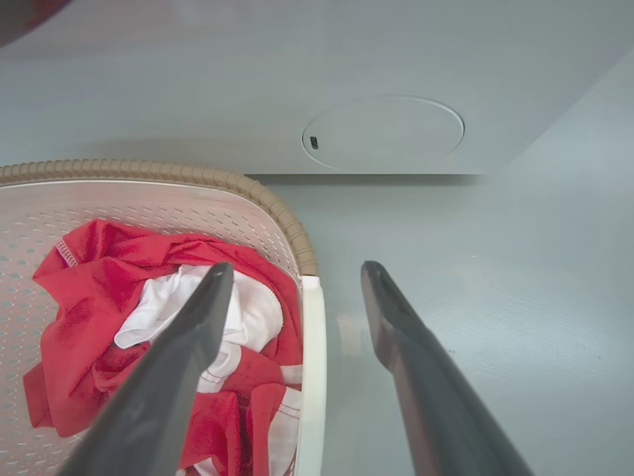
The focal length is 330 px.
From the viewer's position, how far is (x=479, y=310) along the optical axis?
10.94 inches

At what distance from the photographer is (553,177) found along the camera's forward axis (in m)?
0.295

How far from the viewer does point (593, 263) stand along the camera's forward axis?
0.887ft

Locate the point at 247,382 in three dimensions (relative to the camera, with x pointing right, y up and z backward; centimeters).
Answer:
(-4.7, -9.7, -21.1)

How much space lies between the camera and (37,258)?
276mm

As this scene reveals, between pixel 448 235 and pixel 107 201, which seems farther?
pixel 448 235

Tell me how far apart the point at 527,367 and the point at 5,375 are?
17.47 inches

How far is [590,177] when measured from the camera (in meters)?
0.289

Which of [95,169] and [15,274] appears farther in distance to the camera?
[15,274]

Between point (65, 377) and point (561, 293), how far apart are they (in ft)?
1.322

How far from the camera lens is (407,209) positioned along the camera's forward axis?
317mm

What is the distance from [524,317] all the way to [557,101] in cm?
16.5

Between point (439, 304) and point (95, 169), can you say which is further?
point (439, 304)

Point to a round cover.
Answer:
[384,132]

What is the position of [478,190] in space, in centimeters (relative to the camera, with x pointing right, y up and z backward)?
(14.9, 4.3, -30.6)

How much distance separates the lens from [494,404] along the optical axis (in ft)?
0.838

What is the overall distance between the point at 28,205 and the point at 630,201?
0.502 metres

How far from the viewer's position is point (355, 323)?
0.299m
